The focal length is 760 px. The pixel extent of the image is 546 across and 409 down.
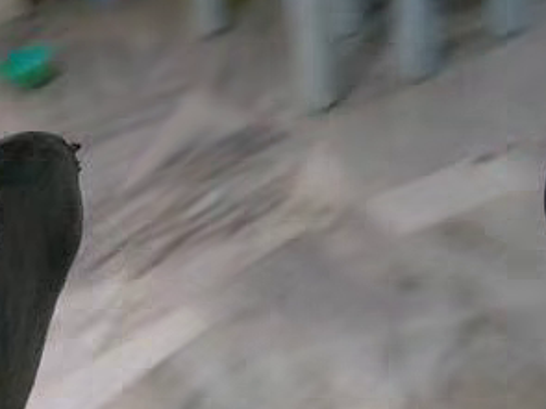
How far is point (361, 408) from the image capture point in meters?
0.973

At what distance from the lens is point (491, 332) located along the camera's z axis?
1.020 meters

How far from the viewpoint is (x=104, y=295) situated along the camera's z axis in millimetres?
1171

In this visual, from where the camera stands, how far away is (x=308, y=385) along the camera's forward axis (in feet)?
3.301

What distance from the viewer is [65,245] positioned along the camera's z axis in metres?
0.114

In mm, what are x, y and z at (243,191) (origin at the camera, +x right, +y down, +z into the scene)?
(-50, -24, 1293)

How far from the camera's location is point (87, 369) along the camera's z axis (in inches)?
42.35

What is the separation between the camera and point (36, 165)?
0.302ft

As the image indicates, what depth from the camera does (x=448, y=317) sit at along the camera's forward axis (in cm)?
104.7

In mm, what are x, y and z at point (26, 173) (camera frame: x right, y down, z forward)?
(-28, -4, 87)

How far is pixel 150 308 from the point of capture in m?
1.138

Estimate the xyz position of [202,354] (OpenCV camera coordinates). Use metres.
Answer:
(-0.096, 0.205, 1.063)
